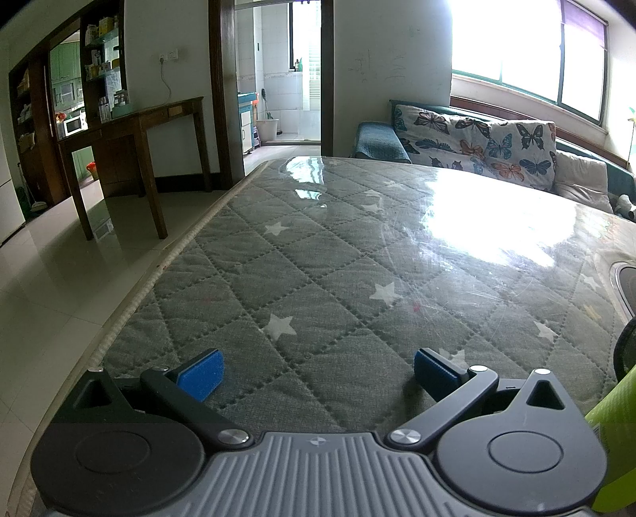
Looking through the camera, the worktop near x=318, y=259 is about 9.2 in away.
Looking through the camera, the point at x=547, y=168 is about 54.3 in away.
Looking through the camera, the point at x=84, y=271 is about 53.2 in away.
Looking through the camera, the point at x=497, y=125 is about 53.3 in away.
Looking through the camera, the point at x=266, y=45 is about 121.7 in away.
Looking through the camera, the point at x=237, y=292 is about 7.9 in away.
